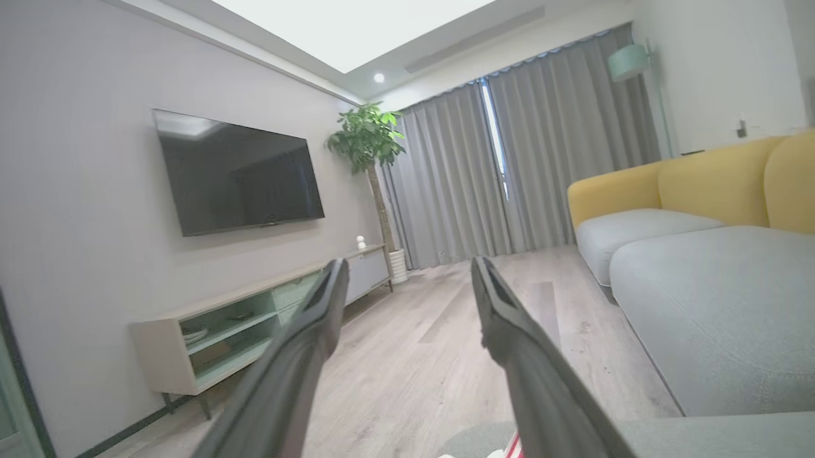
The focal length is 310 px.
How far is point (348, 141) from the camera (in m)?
3.23
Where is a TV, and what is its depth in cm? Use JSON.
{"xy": [239, 172], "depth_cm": 208.4}
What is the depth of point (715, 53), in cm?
176.9
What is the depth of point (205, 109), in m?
2.03
